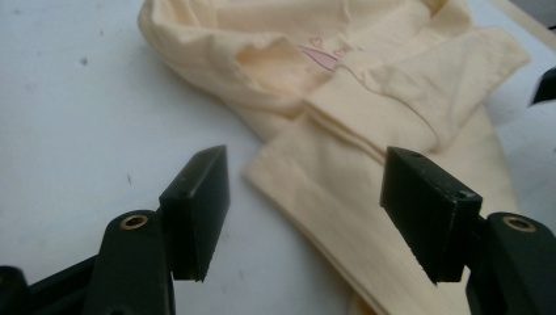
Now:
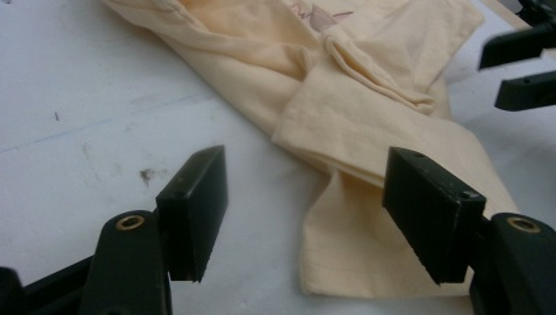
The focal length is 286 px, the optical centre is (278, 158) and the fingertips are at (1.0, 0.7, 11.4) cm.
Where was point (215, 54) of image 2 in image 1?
[269, 112]
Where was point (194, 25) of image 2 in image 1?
[251, 84]
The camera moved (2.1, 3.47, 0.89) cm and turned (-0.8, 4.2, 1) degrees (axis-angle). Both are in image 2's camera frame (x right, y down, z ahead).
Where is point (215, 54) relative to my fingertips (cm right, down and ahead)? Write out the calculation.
Same point in image 1: (269, 112)
Lens distortion: small
Corrected for the turn = (269, 112) rotated by (0.8, -4.2, -1) degrees = (247, 108)
Shift in y = 108 - 54 = 54 px
Pixels from centre = 108 - 158 = -50 px
Depth = (focal length · move down - pixels from centre · move ahead) / shift = (286 · 3.47 - (-50) · 0.89) / 54 = (992.42 - (-44.5)) / 54 = 1036.92 / 54 = 19.2 cm
Right of the camera = (x - centre x) · depth / focal length = (215 - 278) · 19.2 / 286 = -4.2 cm
Down from the camera = (y - centre y) · depth / focal length = (54 - 158) · 19.2 / 286 = -7.0 cm
From the fingertips = (right, down, depth) - fingertips = (-4.2, -7.0, 19.2) - (1.0, 0.7, 11.4) = (-5.2, -7.7, 7.8) cm
Between the fingers? no
